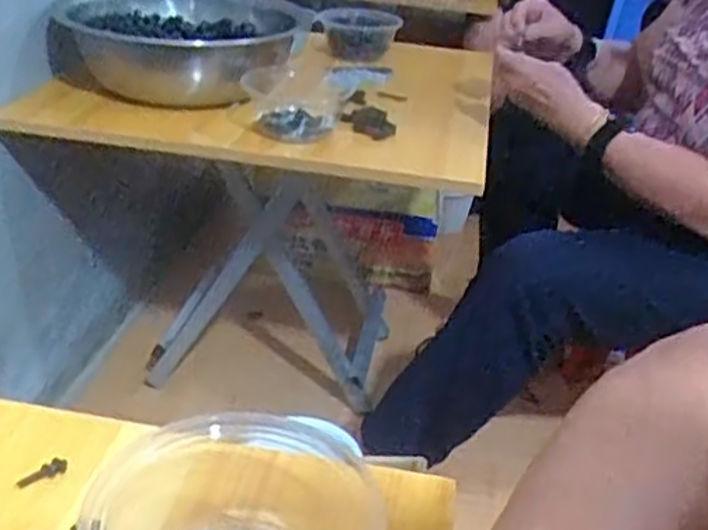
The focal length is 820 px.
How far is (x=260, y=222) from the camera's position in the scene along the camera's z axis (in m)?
1.388

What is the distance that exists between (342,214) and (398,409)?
623mm

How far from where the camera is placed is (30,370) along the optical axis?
1160 millimetres

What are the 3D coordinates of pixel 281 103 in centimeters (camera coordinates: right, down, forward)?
(-9.2, -20.5, 103.9)

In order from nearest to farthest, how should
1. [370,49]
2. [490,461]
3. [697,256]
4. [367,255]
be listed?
[697,256] → [490,461] → [370,49] → [367,255]

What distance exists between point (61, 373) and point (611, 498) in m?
1.117

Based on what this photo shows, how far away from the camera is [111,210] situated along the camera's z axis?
4.550ft

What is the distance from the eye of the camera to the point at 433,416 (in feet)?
3.590

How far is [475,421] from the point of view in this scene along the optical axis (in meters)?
1.101

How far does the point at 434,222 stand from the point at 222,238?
44.6 cm

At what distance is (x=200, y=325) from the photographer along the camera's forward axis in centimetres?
135.5

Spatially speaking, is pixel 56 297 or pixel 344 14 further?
pixel 344 14

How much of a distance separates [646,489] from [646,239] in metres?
0.682

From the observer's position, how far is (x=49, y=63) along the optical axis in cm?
113.2

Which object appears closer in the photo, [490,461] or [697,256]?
[697,256]

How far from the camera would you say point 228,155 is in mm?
1012

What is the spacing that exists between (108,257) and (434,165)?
643mm

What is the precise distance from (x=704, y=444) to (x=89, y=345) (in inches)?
47.14

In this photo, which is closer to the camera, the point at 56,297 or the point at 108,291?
the point at 56,297

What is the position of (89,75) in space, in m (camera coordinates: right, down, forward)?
(-0.360, -0.258, 1.111)

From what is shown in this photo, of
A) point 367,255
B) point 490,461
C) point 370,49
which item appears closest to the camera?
point 490,461

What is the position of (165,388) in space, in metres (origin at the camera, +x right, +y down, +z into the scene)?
(-0.318, 0.208, 1.383)

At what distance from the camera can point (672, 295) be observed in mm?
975
